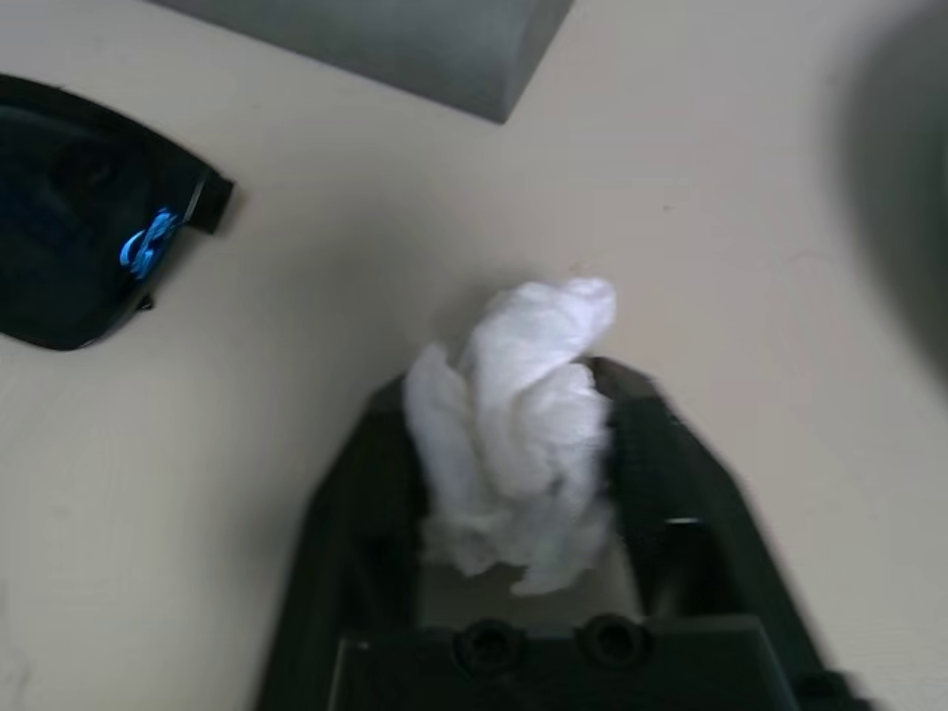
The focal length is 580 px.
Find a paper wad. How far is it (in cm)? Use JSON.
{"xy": [511, 422], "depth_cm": 9.2}
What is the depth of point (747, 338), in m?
0.129
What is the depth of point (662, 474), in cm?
8.1
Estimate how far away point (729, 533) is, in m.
0.073
